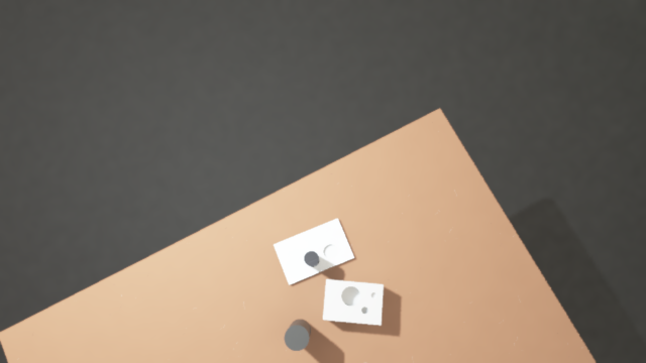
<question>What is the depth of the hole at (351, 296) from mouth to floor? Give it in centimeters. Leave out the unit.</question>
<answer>3.1</answer>
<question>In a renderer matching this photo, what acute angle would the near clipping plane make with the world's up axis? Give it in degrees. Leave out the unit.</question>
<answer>78</answer>
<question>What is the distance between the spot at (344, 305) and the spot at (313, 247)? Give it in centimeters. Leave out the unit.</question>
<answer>10.3</answer>
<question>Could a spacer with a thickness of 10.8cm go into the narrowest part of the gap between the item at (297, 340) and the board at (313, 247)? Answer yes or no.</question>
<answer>No.</answer>
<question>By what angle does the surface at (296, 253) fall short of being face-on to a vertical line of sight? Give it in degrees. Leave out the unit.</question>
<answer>0</answer>
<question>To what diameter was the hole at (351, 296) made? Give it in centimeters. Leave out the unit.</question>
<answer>2.8</answer>
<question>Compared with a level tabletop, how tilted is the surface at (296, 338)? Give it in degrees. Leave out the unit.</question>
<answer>0</answer>
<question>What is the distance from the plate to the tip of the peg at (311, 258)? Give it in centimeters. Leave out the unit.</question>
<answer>5.8</answer>
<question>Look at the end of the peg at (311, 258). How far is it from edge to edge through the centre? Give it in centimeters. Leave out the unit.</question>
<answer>2.2</answer>
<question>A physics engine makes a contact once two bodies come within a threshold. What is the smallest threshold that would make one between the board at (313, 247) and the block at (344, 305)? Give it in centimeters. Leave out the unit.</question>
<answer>1.4</answer>
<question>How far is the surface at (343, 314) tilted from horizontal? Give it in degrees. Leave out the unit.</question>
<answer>0</answer>
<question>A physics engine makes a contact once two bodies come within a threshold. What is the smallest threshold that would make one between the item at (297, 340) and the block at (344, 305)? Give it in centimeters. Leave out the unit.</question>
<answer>2.3</answer>
